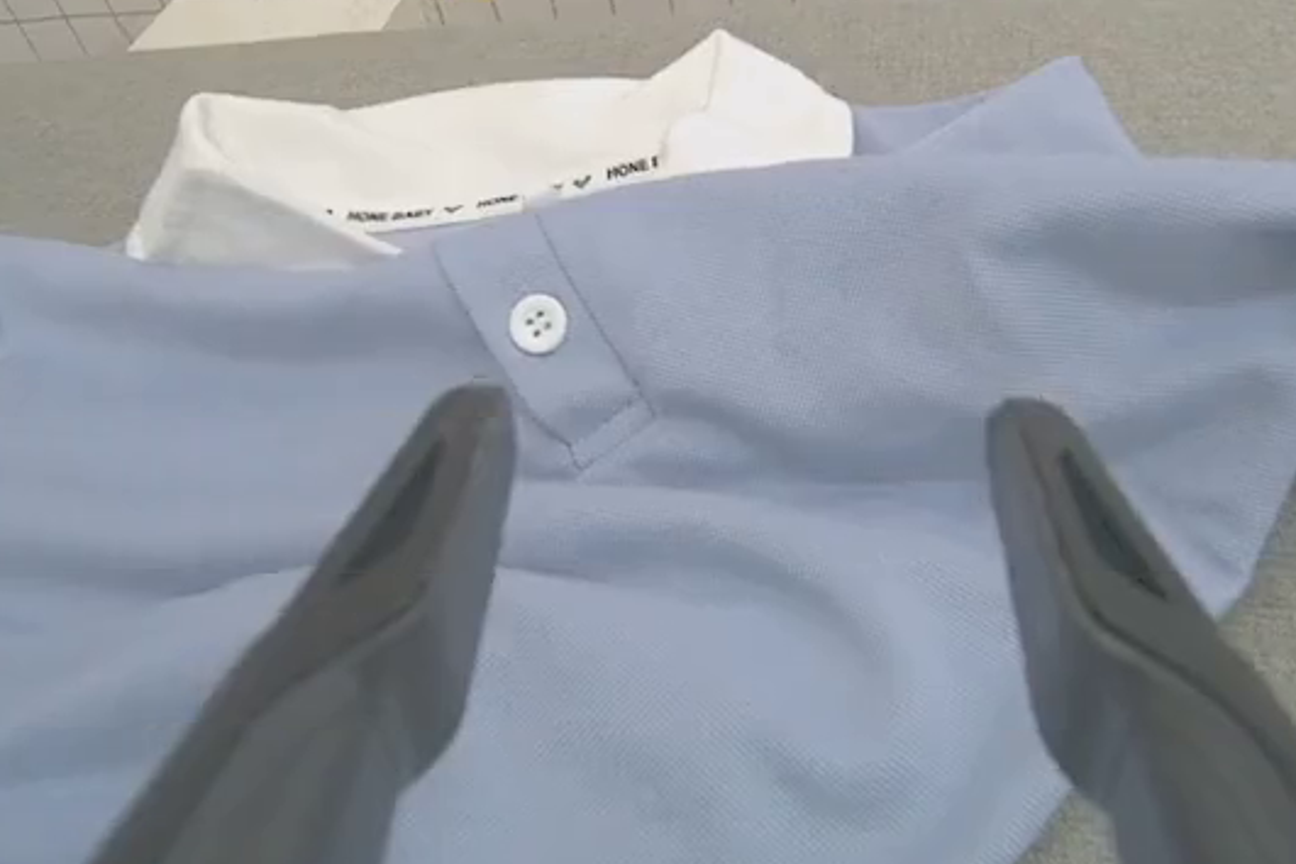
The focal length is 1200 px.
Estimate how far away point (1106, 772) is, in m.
0.079
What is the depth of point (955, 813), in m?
0.191
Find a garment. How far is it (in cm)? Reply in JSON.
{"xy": [289, 181], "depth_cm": 34.0}
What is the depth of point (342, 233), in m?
0.302
